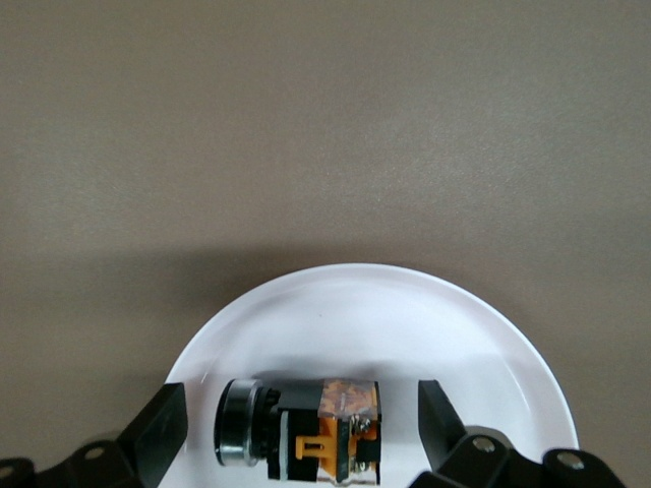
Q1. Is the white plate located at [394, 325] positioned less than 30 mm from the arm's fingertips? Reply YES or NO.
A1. NO.

